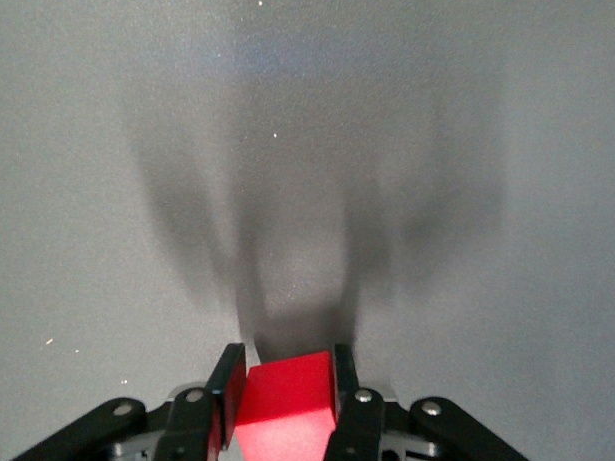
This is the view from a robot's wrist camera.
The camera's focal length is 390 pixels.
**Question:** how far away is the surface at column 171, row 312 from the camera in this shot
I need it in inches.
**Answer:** Its depth is about 6.4 inches.

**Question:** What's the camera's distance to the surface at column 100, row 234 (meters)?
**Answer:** 0.154 meters, roughly.

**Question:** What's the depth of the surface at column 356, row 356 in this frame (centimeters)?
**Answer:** Maybe 17.1 centimeters.

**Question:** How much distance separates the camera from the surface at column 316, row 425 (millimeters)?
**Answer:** I'd say 130 millimeters.

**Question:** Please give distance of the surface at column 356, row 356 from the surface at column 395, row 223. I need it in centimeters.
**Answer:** ~6.2 centimeters

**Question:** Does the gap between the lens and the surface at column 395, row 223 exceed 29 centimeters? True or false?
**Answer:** False

